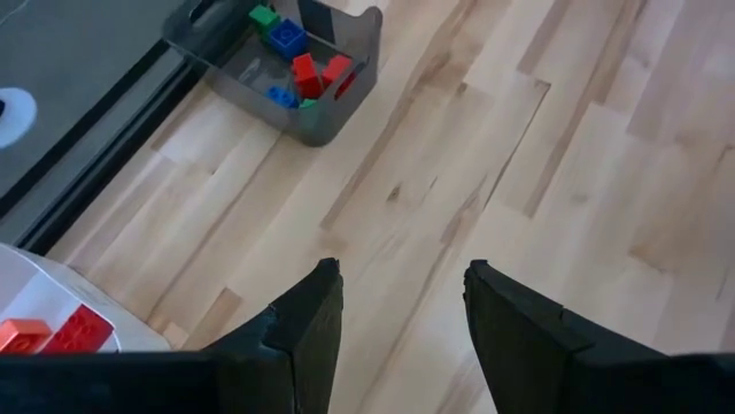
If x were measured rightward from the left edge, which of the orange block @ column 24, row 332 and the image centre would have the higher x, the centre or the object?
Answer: The centre.
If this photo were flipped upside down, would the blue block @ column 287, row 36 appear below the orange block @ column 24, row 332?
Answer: Yes.
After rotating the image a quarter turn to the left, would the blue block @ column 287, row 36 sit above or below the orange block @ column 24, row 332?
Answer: Above.
